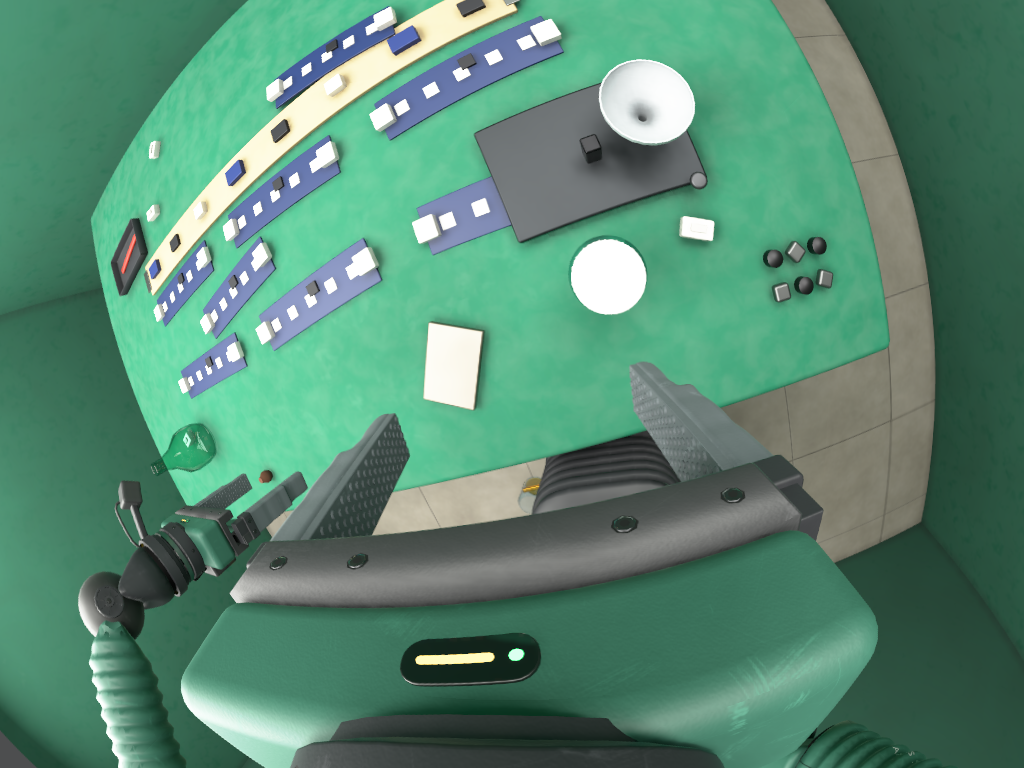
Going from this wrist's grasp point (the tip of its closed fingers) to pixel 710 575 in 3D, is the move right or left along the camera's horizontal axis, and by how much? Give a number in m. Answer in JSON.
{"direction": "right", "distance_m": 0.027}

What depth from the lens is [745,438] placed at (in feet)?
0.316

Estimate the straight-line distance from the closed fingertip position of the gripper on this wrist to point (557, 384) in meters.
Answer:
0.423

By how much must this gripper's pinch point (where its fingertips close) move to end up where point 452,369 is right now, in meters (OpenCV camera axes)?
(-0.094, -0.036, 0.435)

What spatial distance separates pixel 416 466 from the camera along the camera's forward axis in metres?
0.709

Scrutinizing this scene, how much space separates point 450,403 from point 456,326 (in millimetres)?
125

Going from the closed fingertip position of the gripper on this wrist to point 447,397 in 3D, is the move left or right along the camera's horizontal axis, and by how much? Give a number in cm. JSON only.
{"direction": "left", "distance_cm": 10.4}

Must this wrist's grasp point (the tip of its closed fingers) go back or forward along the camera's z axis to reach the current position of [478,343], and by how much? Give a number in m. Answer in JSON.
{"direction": "forward", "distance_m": 0.412}

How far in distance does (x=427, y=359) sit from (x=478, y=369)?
8.5cm

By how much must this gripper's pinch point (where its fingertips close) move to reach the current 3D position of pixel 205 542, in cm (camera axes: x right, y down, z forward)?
(-29.7, 13.9, 10.3)

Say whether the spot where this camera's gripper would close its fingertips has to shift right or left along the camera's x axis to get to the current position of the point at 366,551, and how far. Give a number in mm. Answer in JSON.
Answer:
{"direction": "left", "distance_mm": 30}

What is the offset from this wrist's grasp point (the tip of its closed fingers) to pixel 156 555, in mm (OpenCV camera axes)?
(-336, 148, 64)

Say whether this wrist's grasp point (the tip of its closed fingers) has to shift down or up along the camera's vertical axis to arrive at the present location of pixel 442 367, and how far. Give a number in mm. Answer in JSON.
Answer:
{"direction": "up", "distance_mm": 39}

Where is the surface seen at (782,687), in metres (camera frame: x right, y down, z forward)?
(0.031, 0.035, 0.029)

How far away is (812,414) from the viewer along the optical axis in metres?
1.194

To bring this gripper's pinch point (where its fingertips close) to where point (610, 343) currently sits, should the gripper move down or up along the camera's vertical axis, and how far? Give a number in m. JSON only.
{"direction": "up", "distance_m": 0.072}

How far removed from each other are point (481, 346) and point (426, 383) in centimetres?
11.4

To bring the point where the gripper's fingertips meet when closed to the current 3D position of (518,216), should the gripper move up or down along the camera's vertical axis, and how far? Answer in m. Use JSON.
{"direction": "up", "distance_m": 0.243}

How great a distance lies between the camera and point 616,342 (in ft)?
1.849

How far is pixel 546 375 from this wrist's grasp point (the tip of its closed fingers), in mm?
421
